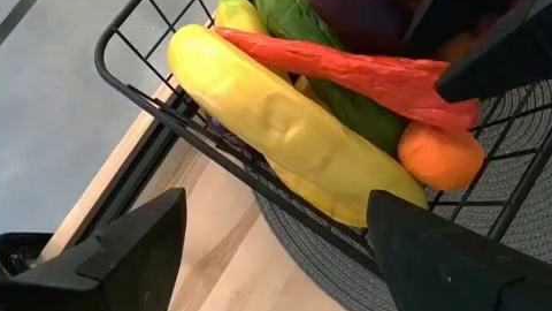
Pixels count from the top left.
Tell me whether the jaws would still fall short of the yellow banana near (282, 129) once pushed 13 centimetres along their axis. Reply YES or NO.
NO.

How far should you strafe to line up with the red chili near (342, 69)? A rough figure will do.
For the red chili near (342, 69): 0.04 metres right.

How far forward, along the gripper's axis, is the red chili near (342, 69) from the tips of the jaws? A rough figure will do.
0.09 metres in the pointing direction.

